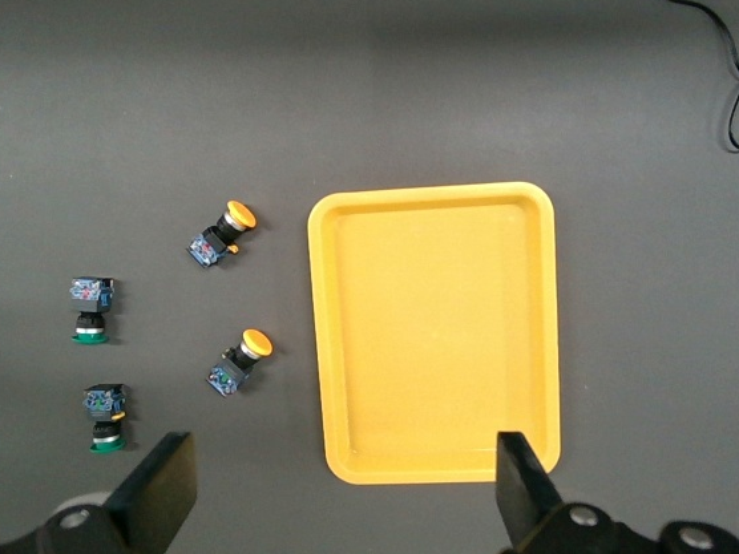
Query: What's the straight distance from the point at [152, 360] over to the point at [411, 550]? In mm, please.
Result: Best guess: 390mm.
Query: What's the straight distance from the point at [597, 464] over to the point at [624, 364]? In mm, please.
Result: Best guess: 121mm.
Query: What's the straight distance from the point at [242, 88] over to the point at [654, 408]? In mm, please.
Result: Best guess: 594mm.
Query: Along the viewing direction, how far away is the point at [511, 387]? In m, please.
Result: Its depth is about 0.592m.
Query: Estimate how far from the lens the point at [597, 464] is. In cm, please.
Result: I'd estimate 59.5cm.
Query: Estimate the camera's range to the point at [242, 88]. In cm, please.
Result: Roughly 58.1cm from the viewpoint.
